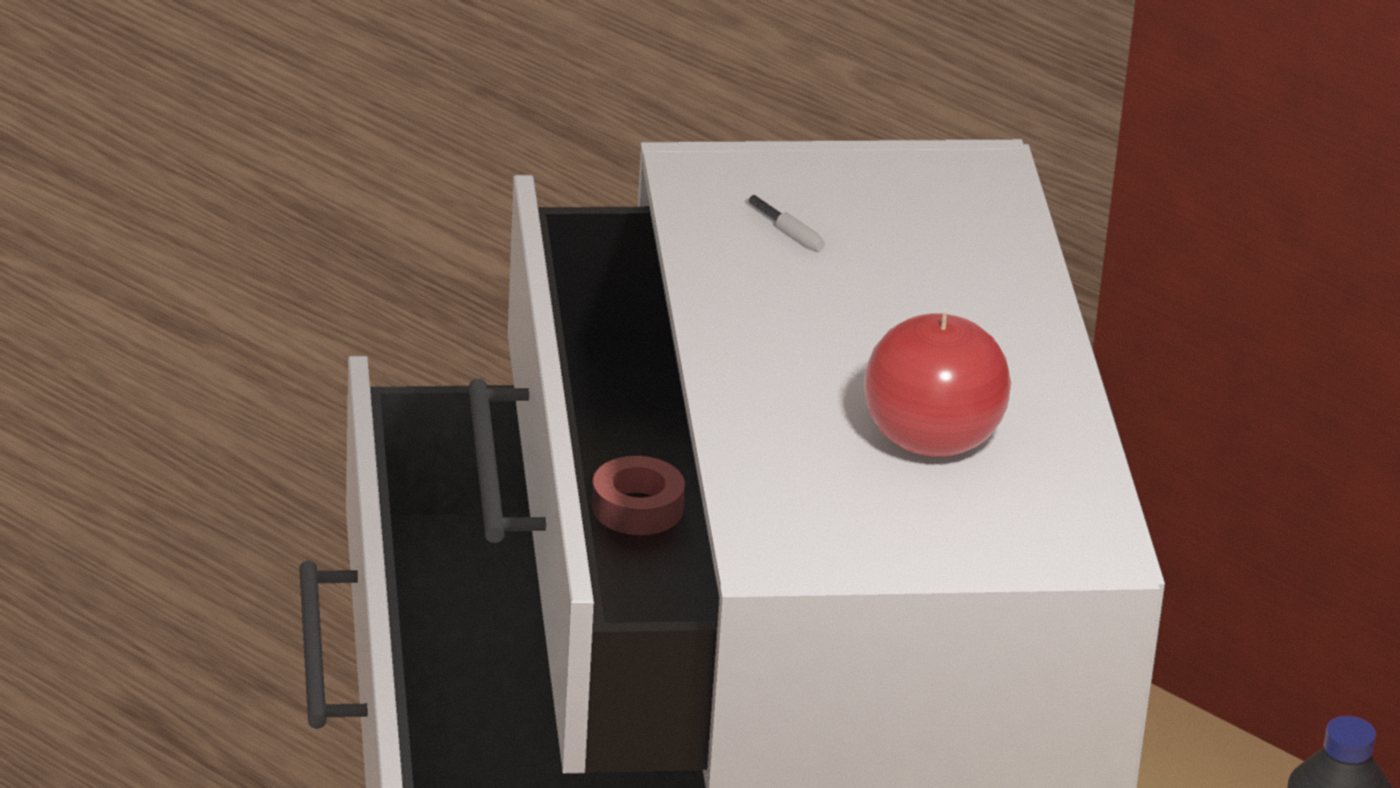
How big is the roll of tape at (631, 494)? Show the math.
Real size ~ 5.4 cm
Edge pixels: (593, 493), (683, 497)
Apparent size = sqrt((683 - 593)**2 + (497 - 493)**2) = 90 px
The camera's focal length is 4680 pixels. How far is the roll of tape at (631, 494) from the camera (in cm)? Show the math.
Distance = focal length * real size / apparent size = 4680 * 5.4 / 90 = 280.8 cm
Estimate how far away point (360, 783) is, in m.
4.232
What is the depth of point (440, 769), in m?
2.813
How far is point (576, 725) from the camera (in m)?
2.588
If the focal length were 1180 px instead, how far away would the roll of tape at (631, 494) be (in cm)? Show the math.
Distance = focal length * real size / apparent size = 1180 * 5.4 / 90 = 70.8 cm
